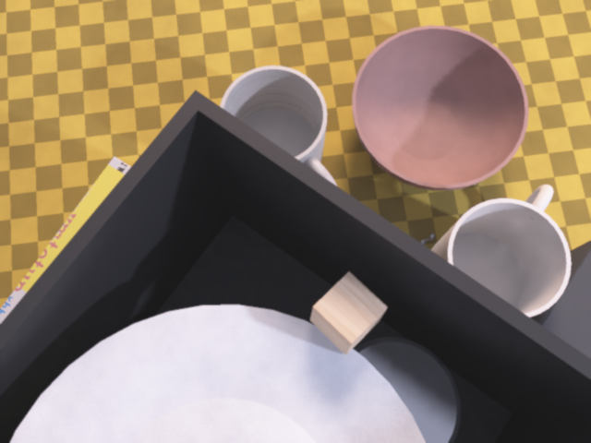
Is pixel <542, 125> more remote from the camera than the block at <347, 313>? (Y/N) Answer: Y.
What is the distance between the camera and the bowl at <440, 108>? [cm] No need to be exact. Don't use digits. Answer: Sixty centimetres.
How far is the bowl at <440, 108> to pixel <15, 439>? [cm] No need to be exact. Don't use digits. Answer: Forty-three centimetres.
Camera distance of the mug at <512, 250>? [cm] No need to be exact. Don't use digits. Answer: Fifty-six centimetres.
